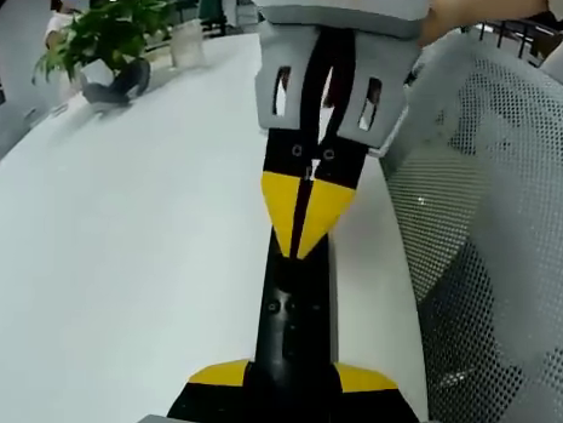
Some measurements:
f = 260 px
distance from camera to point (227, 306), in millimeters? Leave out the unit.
150
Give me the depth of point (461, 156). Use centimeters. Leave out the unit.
17.0
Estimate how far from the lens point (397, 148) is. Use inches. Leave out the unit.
9.7
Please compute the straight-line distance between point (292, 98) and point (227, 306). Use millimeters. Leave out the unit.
126
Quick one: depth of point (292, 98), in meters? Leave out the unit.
0.125
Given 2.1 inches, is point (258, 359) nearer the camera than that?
No
